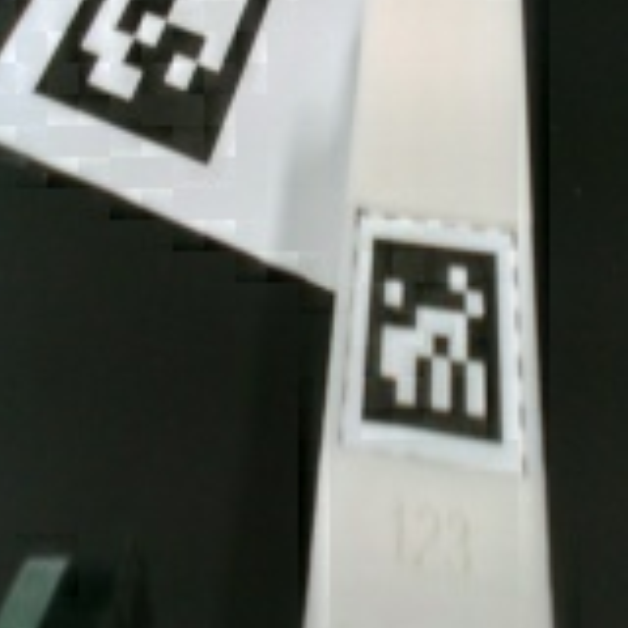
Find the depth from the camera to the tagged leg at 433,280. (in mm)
94
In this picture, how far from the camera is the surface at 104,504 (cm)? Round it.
12
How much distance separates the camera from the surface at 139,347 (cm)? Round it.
13
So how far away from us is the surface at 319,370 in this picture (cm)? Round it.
13
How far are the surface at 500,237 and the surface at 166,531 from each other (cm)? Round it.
7
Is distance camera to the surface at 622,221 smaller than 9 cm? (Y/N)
N
